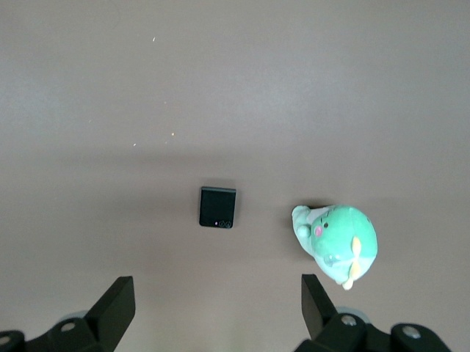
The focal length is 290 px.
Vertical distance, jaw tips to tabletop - 42.3 centimeters
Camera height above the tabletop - 57.2 centimeters
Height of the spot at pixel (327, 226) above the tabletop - 14.8 centimeters
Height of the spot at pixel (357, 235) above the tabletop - 17.0 centimeters
